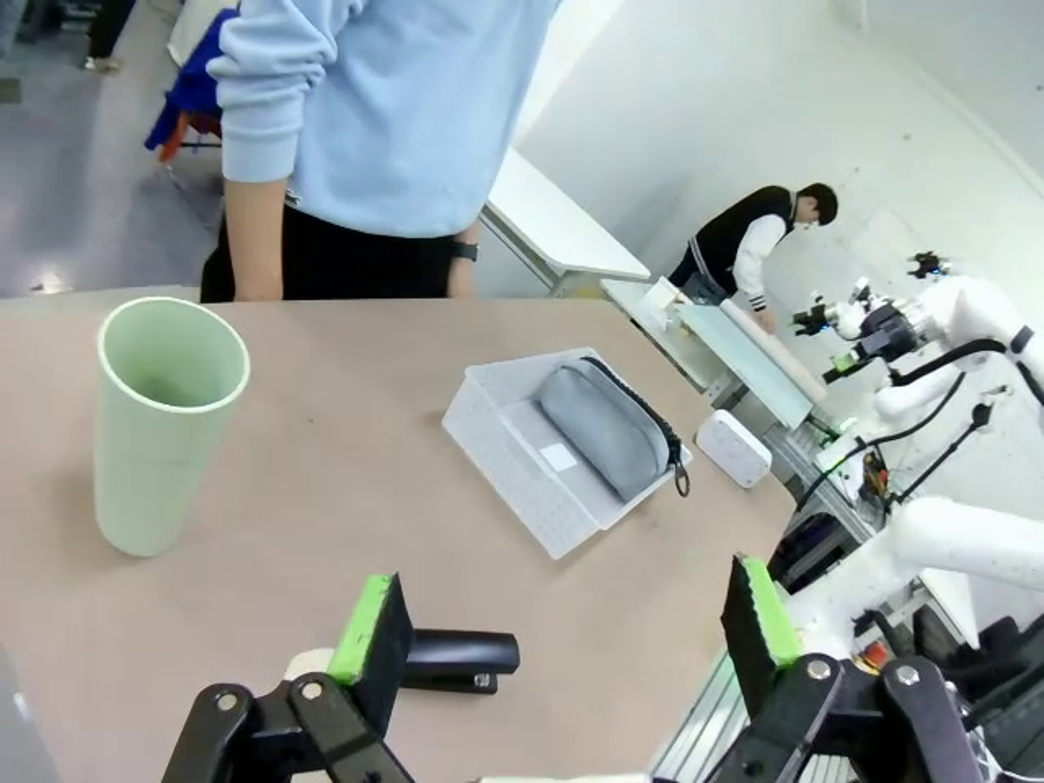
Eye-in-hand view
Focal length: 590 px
**Rotate this picture by 180°. Which side is the cup on relative to the grey pouch, left or right?**
right

**After turning the image 90 degrees clockwise, is the cup below or above the grey pouch?**
above

**Dragging both straight at the camera, does the cup reach it before the grey pouch?**
yes

